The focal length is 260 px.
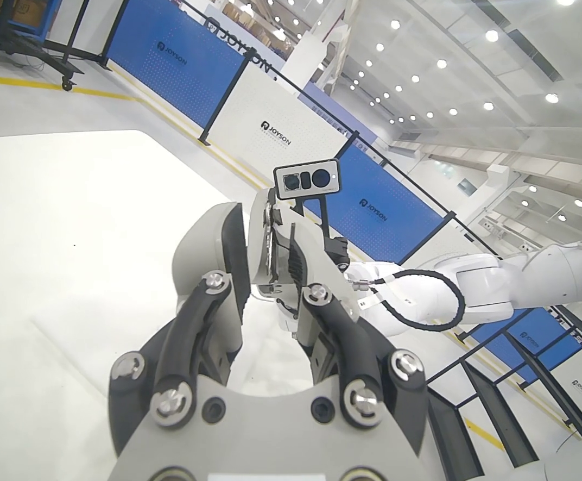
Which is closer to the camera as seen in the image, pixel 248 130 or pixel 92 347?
pixel 92 347

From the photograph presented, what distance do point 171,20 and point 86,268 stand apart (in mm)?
3392

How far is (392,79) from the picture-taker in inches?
237.16

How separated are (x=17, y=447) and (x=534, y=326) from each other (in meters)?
5.040

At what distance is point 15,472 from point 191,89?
3.372 m

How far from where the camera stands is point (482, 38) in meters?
3.794

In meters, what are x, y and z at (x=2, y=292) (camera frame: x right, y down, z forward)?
(-0.258, 0.048, 0.203)

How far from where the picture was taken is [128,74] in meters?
2.824

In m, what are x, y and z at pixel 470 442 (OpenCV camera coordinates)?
(1.329, 1.490, 1.902)

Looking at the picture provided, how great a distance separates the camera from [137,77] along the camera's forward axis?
2.744 m

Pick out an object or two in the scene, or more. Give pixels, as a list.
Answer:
- key (266, 221)

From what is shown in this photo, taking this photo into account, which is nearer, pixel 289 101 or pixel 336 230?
pixel 289 101

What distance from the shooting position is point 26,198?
10.97 inches

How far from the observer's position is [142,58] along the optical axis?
2.659 m

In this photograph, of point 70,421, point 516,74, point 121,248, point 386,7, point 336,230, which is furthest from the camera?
point 386,7

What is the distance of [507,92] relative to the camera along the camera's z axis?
4.428 m

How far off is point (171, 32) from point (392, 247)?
357.8 centimetres

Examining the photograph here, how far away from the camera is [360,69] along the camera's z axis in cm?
608.4
